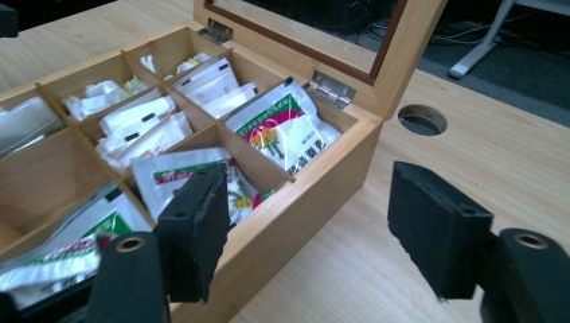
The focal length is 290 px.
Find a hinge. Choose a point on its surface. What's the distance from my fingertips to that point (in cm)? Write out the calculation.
Where the fingertips would meet: at (307, 178), depth ≈ 11.2 cm
Hinge: at (327, 90), depth ≈ 21.8 cm
Forward = object depth − fingertip depth = 21.8 − 11.2 = 10.6 cm
Right of the fingertips ≈ 2.3 cm
Down from the fingertips ≈ -5.9 cm
Total distance = √(forward² + right² + down²) = √(10.6² + 2.3² + (-5.9)²) = 12.3 cm
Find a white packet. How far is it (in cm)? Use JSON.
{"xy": [277, 123], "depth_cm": 21.6}
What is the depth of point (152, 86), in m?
0.225
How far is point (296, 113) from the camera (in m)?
0.220
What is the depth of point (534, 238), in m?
0.062
